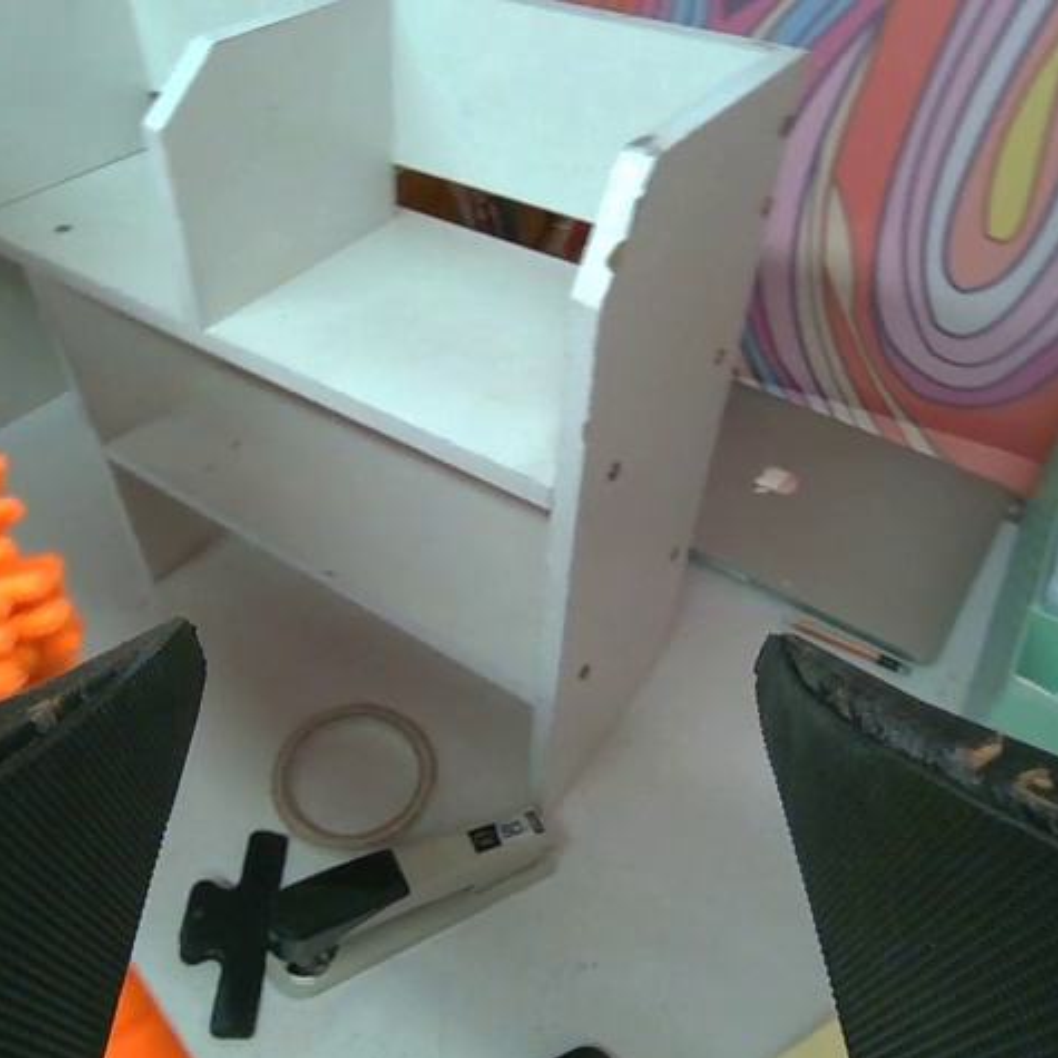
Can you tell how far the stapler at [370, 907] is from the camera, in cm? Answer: Depth: 40.4 cm.
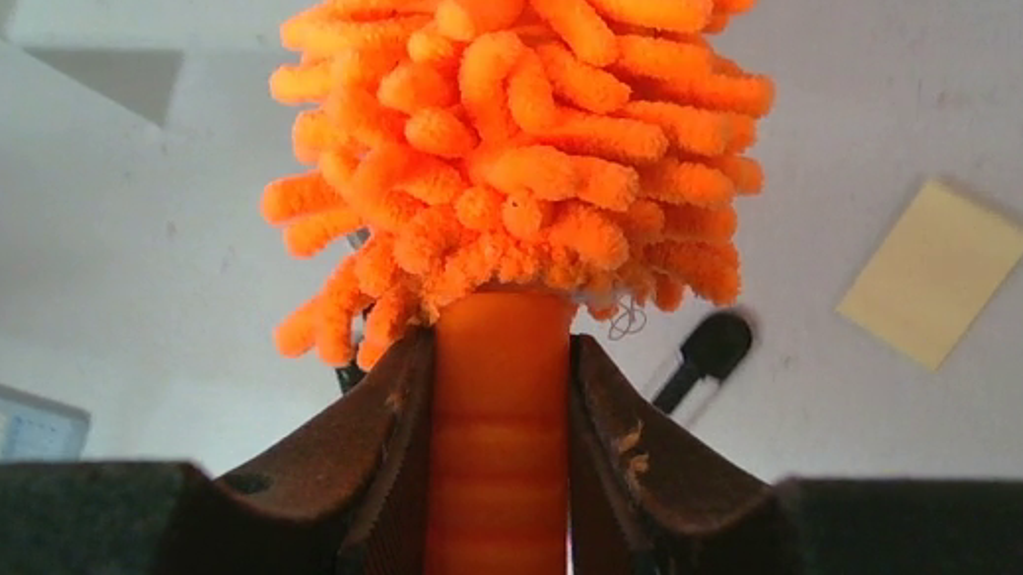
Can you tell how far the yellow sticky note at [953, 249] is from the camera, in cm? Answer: Depth: 35.6 cm.
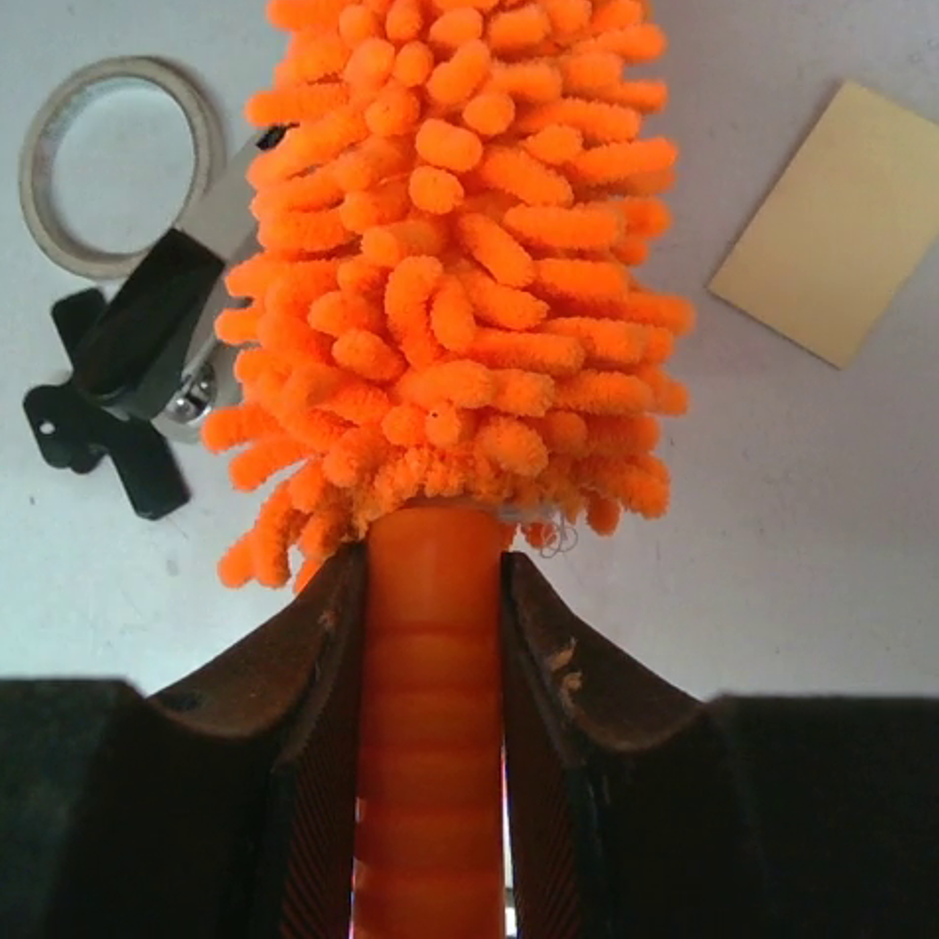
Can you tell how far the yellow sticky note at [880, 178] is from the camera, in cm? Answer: Depth: 24.6 cm.
